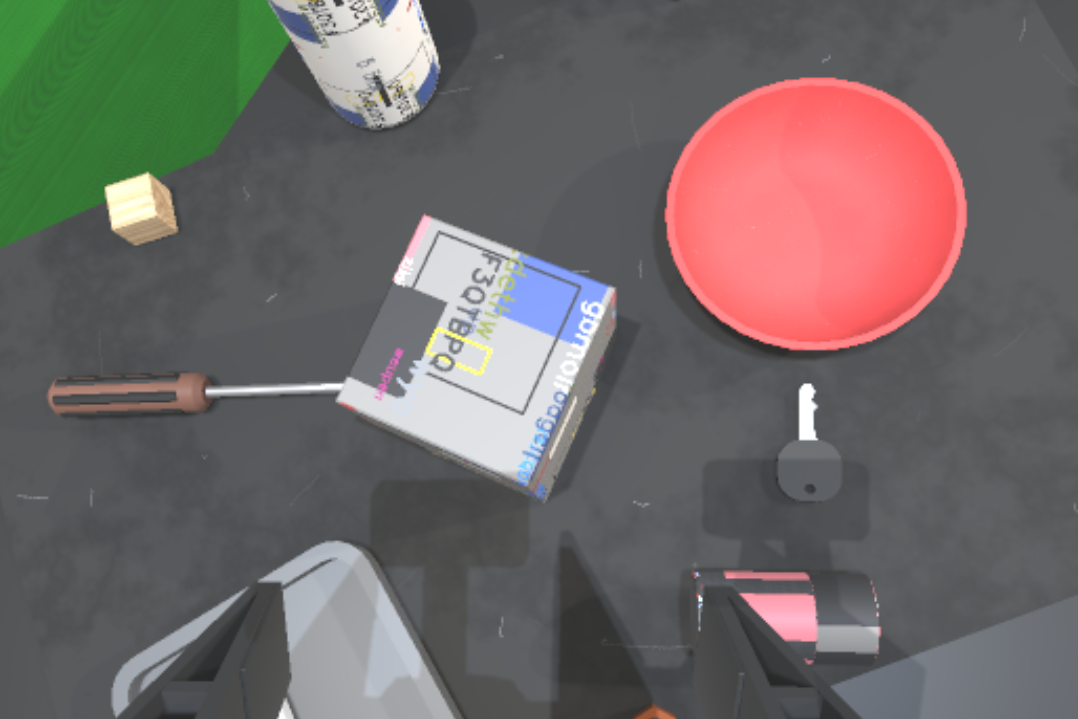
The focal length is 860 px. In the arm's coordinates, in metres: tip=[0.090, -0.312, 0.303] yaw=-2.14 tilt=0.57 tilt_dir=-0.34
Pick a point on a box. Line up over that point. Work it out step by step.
Box: at (483, 357)
Spot straight below the gripper: (570, 595)
Gap right in the picture: about -0.025 m
Gap up in the picture: about 0.080 m
Picture right, in the arm's axes = (cos(yaw), sin(yaw)) = (cos(-2.14), sin(-2.14)) = (-0.539, -0.842)
Picture up, in the arm's axes = (-sin(yaw), cos(yaw)) = (0.842, -0.539)
Move = gap right * picture right + gap up * picture up = -0.025 * (-0.539, -0.842) + 0.080 * (0.842, -0.539) = (0.081, -0.022) m
Target = tip + move = (0.090, -0.312) + (0.081, -0.022) = (0.171, -0.334) m
Distance to move = sqrt(0.081^2 + (-0.022)^2) = 0.084 m
Lined up to begin with (within 0.02 m)? 0.084 >= 0.02, so no
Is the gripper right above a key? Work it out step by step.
Key: at (808, 458)
Spot straight below the gripper: (570, 595)
Gap right in the picture: about 0.093 m
Gap up in the picture: about 0.053 m
Picture right, in the arm's axes = (cos(yaw), sin(yaw)) = (cos(-2.14), sin(-2.14)) = (-0.539, -0.842)
Picture up, in the arm's axes = (-sin(yaw), cos(yaw)) = (0.842, -0.539)
Move = gap right * picture right + gap up * picture up = 0.093 * (-0.539, -0.842) + 0.053 * (0.842, -0.539) = (-0.006, -0.107) m
Target = tip + move = (0.090, -0.312) + (-0.006, -0.107) = (0.084, -0.419) m
Distance to move = sqrt((-0.006)^2 + (-0.107)^2) = 0.107 m
Lined up (within 0.02 m)? 0.107 >= 0.02, so no
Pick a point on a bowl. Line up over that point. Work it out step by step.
Bowl: at (816, 214)
Spot straight below the gripper: (570, 595)
Gap right in the picture: about 0.101 m
Gap up in the picture: about 0.154 m
Picture right, in the arm's axes = (cos(yaw), sin(yaw)) = (cos(-2.14), sin(-2.14)) = (-0.539, -0.842)
Picture up, in the arm's axes = (-sin(yaw), cos(yaw)) = (0.842, -0.539)
Move = gap right * picture right + gap up * picture up = 0.101 * (-0.539, -0.842) + 0.154 * (0.842, -0.539) = (0.075, -0.168) m
Target = tip + move = (0.090, -0.312) + (0.075, -0.168) = (0.165, -0.480) m
Distance to move = sqrt(0.075^2 + (-0.168)^2) = 0.184 m
Lined up to begin with (within 0.02 m)? 0.184 >= 0.02, so no
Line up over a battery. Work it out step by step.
Battery: at (804, 611)
Spot straight below the gripper: (570, 595)
Gap right in the picture: about 0.083 m
Gap up in the picture: about -0.004 m
Picture right, in the arm's axes = (cos(yaw), sin(yaw)) = (cos(-2.14), sin(-2.14)) = (-0.539, -0.842)
Picture up, in the arm's axes = (-sin(yaw), cos(yaw)) = (0.842, -0.539)
Move = gap right * picture right + gap up * picture up = 0.083 * (-0.539, -0.842) + (-0.004) * (0.842, -0.539) = (-0.048, -0.068) m
Target = tip + move = (0.090, -0.312) + (-0.048, -0.068) = (0.042, -0.380) m
Distance to move = sqrt((-0.048)^2 + (-0.068)^2) = 0.083 m
Lined up to begin with (within 0.02 m)? 0.083 >= 0.02, so no
